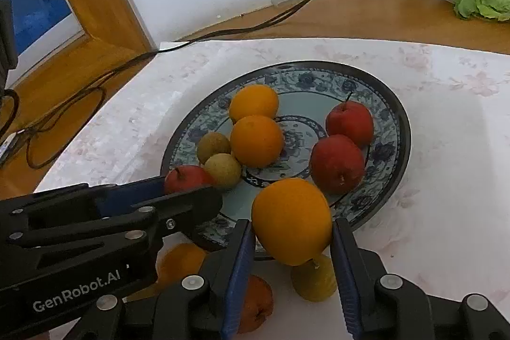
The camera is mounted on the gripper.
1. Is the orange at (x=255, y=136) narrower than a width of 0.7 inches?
no
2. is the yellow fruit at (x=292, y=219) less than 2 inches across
yes
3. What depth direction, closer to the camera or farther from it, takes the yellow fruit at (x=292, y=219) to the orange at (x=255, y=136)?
farther
